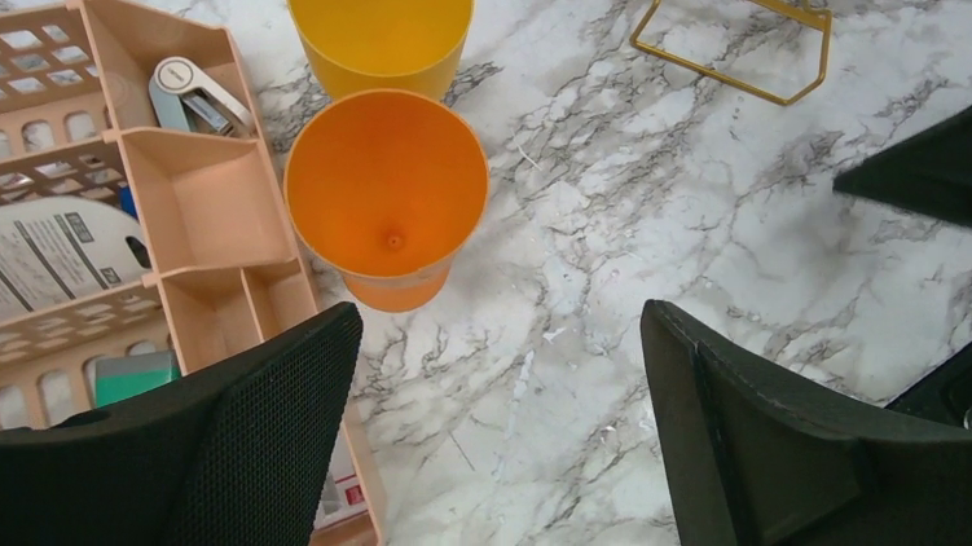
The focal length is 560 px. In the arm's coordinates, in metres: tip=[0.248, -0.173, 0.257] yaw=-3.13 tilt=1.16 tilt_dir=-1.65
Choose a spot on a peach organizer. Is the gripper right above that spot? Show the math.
Peach organizer: at (66, 57)
Spot straight below the gripper: (441, 367)
Offset right in the picture ≈ -0.240 m
Offset up in the picture ≈ 0.183 m
Picture right, in the arm's axes = (cos(yaw), sin(yaw)) = (cos(-3.13), sin(-3.13)) = (-1.000, -0.012)
Picture up, in the arm's axes = (-sin(yaw), cos(yaw)) = (0.012, -1.000)
Move = offset right × picture right + offset up × picture up = -0.240 × (-1.000, -0.012) + 0.183 × (0.012, -1.000) = (0.242, -0.180) m
Goal = tip + move = (0.248, -0.173) + (0.242, -0.180) = (0.490, -0.353) m
Length of the move = √(0.242² + (-0.180)²) = 0.302 m
Lined up (within 0.02 m)? 0.302 ≥ 0.02, so no
